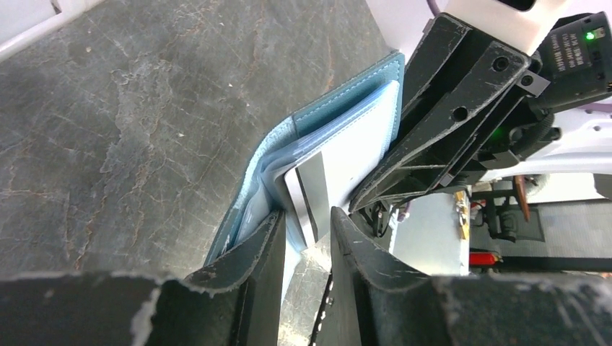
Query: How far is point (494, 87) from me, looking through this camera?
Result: The depth is 6.6 inches.
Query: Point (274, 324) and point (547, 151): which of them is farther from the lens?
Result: The farther one is point (547, 151).
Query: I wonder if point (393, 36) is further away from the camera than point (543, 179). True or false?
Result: False.
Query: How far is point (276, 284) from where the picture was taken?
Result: 4.2 inches.
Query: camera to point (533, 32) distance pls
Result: Roughly 6.6 inches from the viewpoint.
